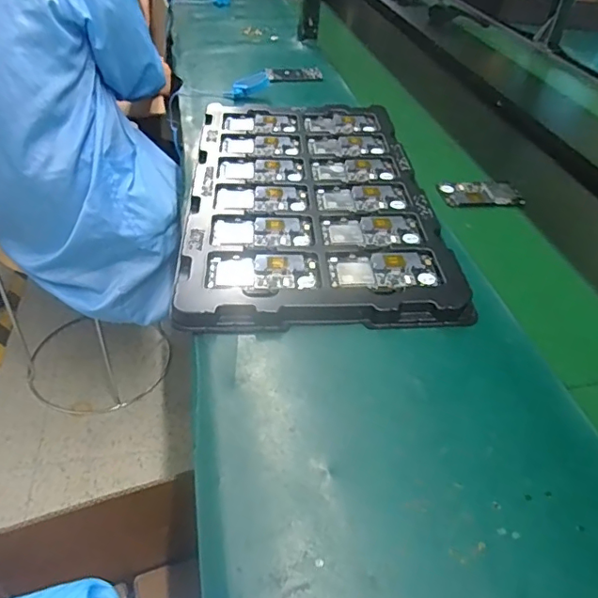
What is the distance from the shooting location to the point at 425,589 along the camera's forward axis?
1.222 ft

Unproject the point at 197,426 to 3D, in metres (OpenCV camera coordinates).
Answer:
(-0.090, 0.114, 0.467)

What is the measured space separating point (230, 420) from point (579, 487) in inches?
11.78

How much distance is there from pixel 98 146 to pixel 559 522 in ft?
2.953

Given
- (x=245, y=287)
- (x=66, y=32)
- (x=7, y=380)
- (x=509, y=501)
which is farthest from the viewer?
(x=7, y=380)

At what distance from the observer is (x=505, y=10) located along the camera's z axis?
1663 mm

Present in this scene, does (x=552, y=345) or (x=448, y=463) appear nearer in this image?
(x=448, y=463)

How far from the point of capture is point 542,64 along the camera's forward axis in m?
1.440

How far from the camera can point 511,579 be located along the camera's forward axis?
380 mm

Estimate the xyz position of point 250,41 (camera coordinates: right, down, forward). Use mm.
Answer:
(-122, -646, 1314)

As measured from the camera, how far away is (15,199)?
0.953 meters

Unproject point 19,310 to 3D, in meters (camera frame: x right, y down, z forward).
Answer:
(-0.818, 0.034, 1.530)

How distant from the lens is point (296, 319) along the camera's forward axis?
22.05 inches

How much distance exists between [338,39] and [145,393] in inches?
40.60

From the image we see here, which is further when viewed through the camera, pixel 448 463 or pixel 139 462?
pixel 139 462

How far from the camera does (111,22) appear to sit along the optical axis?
923 mm

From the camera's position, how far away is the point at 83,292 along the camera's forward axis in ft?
3.400

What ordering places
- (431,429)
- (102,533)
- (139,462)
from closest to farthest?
(431,429)
(102,533)
(139,462)

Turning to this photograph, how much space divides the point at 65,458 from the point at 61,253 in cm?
50.8

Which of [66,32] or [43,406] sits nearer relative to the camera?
[66,32]

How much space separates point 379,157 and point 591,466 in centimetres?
54.6

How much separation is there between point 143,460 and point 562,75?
1457 mm

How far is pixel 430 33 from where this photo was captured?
5.348ft
